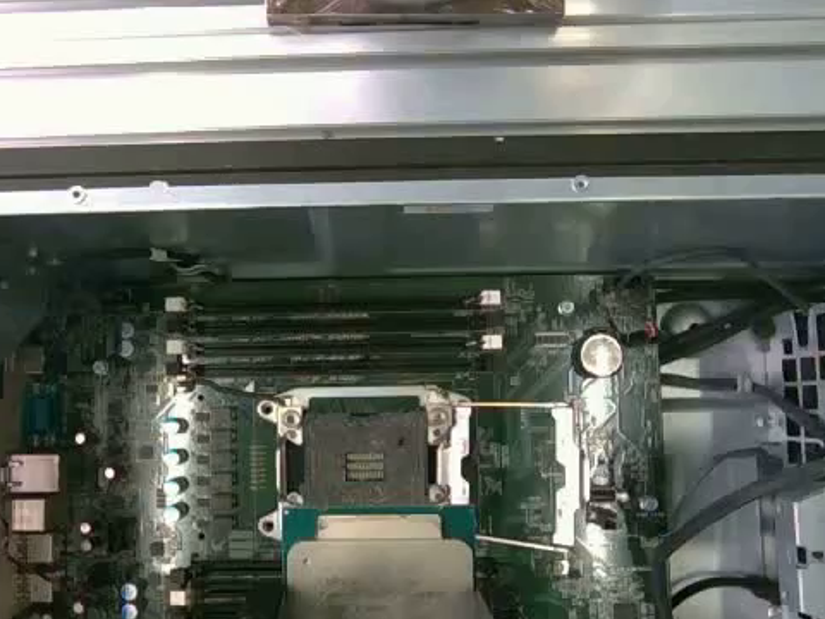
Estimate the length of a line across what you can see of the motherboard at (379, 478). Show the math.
Real span ≈ 28.2 cm
Opposite edges: (59, 477), (661, 479)
Span in pixels = sqrt((661 - 59)^2 + (479 - 477)^2) = 602 px
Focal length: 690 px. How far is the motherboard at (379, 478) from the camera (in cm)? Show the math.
Depth = focal length * real span / span in pixels = 690 * 28.2 / 602 = 32.3 cm
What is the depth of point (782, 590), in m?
0.25
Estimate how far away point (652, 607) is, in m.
0.32
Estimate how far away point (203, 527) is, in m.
0.33
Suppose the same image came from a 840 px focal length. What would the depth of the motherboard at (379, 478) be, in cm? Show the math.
Depth = focal length * real span / span in pixels = 840 * 28.2 / 602 = 39.3 cm
